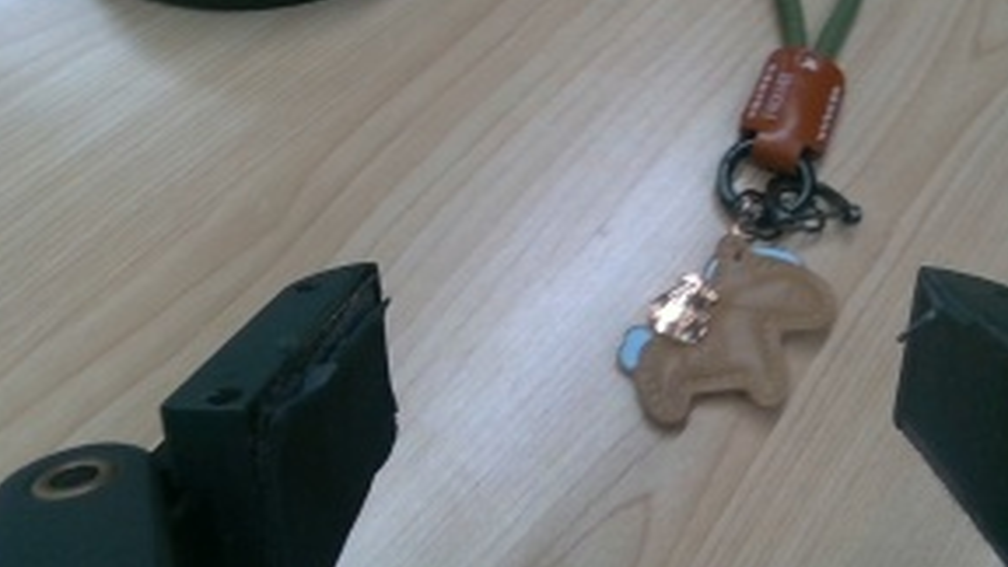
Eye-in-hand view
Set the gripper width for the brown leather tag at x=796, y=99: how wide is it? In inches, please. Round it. 1 inch
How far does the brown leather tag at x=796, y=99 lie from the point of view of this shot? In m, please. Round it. 0.22 meters
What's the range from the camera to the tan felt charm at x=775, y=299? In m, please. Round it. 0.20 meters
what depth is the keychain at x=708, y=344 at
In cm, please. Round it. 19 centimeters
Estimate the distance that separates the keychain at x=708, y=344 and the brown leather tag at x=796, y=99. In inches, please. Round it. 3 inches
